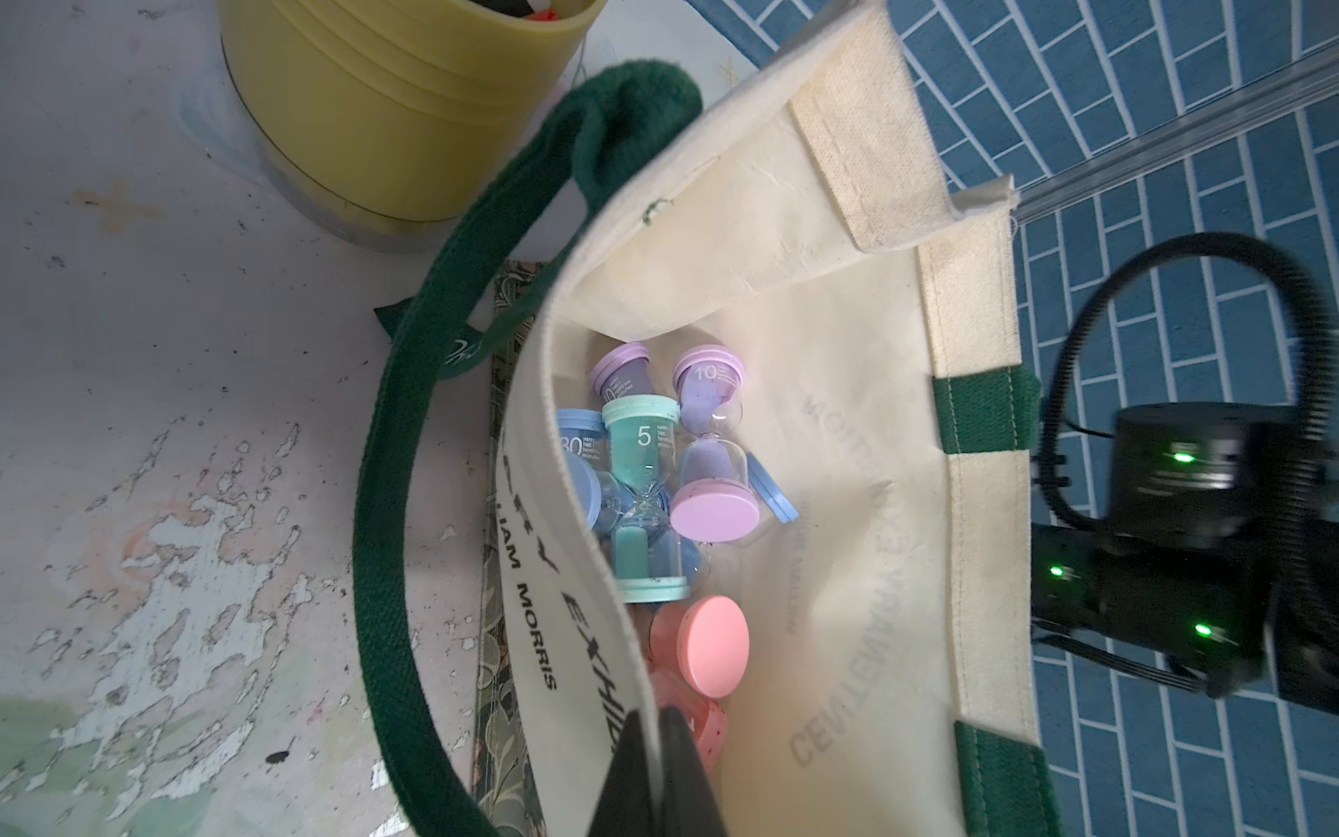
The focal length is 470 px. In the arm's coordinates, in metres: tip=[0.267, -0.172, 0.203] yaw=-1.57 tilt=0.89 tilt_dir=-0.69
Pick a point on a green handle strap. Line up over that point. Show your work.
Green handle strap: at (621, 117)
Spot straight below the gripper: (427, 589)
Gap right in the picture ≈ -0.021 m, ignoring height (the point only appears right of the landing spot because of the viewpoint)
Gap up in the picture ≈ 0.106 m
Picture right, in the arm's axes = (cos(yaw), sin(yaw)) = (cos(-1.57), sin(-1.57)) = (0.001, -1.000)
Picture up, in the arm's axes = (-sin(yaw), cos(yaw)) = (1.000, 0.001)
Move = gap right × picture right + gap up × picture up = -0.021 × (0.001, -1.000) + 0.106 × (1.000, 0.001) = (0.106, 0.021) m
Goal = tip + move = (0.267, -0.172) + (0.106, 0.021) = (0.373, -0.151) m
Distance to move = √(0.106² + 0.021²) = 0.108 m
Lined up before moving (within 0.02 m)? 0.108 ≥ 0.02, so no
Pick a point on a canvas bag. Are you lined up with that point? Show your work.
Canvas bag: at (792, 242)
Spot straight below the gripper: (427, 589)
Gap right in the picture ≈ 0.073 m
Gap up in the picture ≈ 0.129 m
Picture right, in the arm's axes = (cos(yaw), sin(yaw)) = (cos(-1.57), sin(-1.57)) = (0.001, -1.000)
Picture up, in the arm's axes = (-sin(yaw), cos(yaw)) = (1.000, 0.001)
Move = gap right × picture right + gap up × picture up = 0.073 × (0.001, -1.000) + 0.129 × (1.000, 0.001) = (0.129, -0.073) m
Goal = tip + move = (0.267, -0.172) + (0.129, -0.073) = (0.396, -0.245) m
Distance to move = √(0.129² + (-0.073)²) = 0.148 m
Lined up (within 0.02 m)? 0.148 ≥ 0.02, so no
